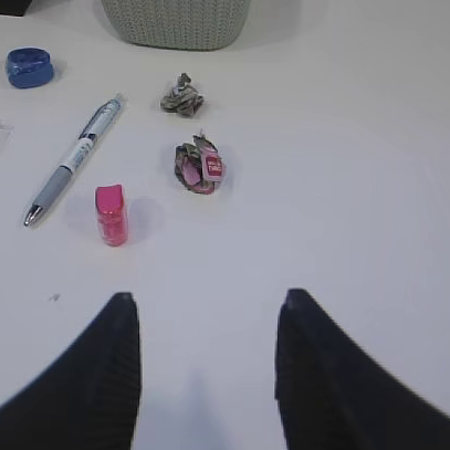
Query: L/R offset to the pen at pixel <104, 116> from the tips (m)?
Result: 0.08 metres left.
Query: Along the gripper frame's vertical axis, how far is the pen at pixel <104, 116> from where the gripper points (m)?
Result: 0.06 metres down.
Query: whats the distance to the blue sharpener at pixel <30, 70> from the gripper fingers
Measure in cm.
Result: 42 centimetres.
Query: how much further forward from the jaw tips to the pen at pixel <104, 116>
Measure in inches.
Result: 14 inches.
